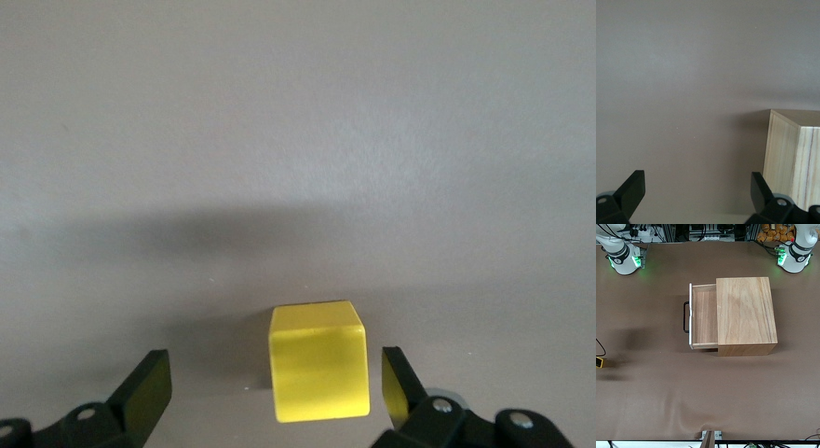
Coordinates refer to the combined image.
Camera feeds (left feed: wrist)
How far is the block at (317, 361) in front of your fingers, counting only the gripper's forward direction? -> about 1.8 cm
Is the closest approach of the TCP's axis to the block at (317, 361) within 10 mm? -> no
